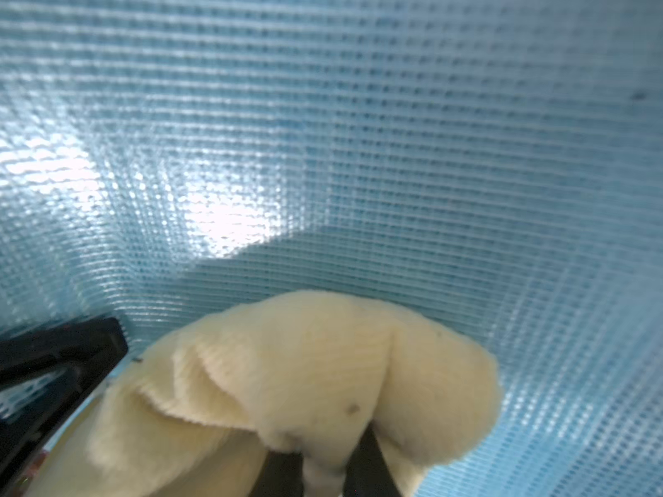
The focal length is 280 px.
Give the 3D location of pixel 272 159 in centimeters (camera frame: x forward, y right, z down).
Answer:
(7.1, -1.5, -2.1)

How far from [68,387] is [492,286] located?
14.1cm

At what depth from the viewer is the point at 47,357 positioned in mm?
88

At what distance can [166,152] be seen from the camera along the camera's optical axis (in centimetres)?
7.1

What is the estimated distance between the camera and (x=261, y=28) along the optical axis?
59 mm

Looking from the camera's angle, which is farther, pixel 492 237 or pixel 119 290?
pixel 119 290

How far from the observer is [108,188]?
0.252 feet

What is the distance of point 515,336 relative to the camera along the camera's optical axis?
0.274 feet

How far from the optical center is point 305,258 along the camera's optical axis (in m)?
0.083

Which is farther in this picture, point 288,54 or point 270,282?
point 270,282

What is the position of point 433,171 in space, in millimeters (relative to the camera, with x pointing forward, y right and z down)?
(68, 24, -17)

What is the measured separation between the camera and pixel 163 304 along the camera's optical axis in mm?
96

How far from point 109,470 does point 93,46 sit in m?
0.101

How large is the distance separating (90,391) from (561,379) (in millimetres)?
155

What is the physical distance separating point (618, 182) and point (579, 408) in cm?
6.5

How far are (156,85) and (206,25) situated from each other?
0.018 meters

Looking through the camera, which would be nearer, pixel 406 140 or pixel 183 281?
pixel 406 140

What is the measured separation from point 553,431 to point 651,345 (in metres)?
0.038

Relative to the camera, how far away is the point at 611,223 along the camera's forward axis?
2.59 inches

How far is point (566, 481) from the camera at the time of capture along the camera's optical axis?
0.100m

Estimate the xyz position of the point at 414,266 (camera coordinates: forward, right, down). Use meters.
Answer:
(0.080, 0.023, 0.005)
